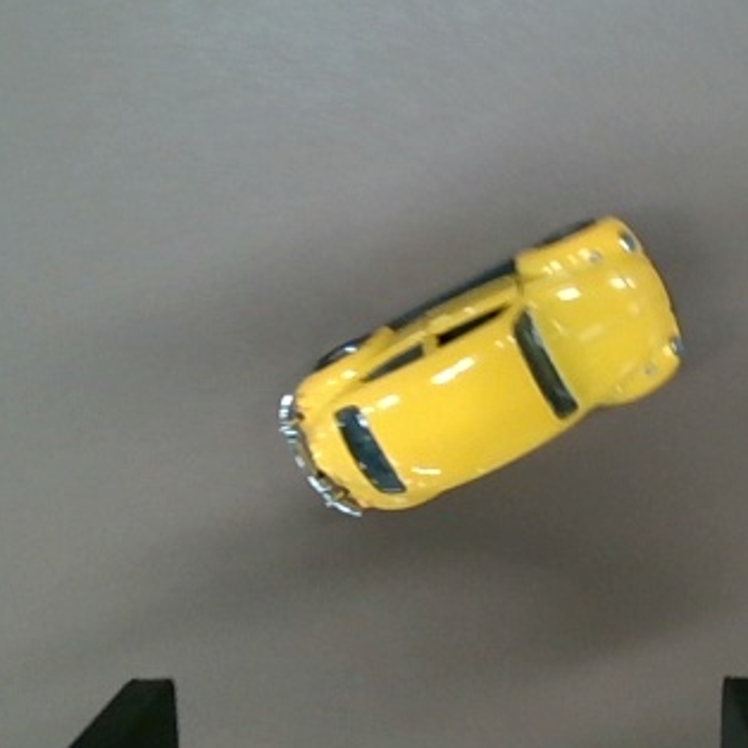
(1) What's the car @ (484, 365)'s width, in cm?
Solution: 4.8
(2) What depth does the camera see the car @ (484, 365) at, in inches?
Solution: 9.0
